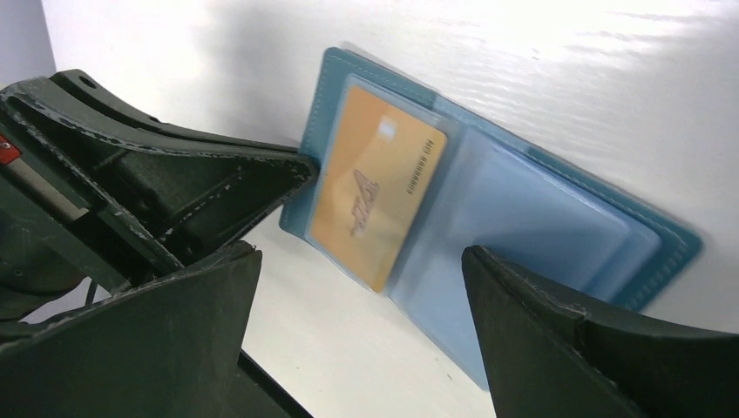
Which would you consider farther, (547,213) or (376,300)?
(376,300)

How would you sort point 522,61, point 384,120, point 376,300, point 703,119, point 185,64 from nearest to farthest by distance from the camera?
1. point 703,119
2. point 522,61
3. point 384,120
4. point 376,300
5. point 185,64

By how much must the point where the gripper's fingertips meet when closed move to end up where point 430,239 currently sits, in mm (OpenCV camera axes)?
(32, -3, 23)

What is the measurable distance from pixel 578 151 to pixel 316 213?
12.8 cm

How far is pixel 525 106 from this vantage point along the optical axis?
134mm

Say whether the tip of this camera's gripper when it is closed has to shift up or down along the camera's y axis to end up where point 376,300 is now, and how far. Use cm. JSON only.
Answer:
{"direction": "down", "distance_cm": 3.4}

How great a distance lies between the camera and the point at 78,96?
168mm

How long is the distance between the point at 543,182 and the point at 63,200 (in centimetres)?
18.7

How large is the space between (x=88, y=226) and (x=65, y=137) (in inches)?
1.46

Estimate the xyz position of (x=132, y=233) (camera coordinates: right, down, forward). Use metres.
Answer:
(-0.100, 0.011, 0.159)

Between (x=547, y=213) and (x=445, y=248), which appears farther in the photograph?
(x=445, y=248)

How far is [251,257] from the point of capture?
0.456 feet

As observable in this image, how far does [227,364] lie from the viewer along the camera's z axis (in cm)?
11.6

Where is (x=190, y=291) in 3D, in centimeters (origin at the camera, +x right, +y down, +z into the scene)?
(-4.4, 2.1, 9.3)

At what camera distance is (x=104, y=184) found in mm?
155

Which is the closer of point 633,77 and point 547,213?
point 633,77

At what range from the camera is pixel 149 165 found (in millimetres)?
165

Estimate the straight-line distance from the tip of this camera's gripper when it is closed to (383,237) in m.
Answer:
0.033

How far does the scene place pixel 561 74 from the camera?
124 mm

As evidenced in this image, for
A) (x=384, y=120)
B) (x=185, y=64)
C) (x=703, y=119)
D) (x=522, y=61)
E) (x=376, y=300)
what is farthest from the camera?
(x=185, y=64)

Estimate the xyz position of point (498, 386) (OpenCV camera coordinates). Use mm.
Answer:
(40, 54, 112)

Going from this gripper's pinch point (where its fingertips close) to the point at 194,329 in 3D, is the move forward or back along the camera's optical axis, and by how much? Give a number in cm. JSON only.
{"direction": "back", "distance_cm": 5.6}

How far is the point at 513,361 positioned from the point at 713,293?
2.74 inches

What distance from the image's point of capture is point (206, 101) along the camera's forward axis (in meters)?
0.262

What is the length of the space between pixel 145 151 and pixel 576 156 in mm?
169

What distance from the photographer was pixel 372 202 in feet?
0.588

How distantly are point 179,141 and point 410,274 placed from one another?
12.6cm
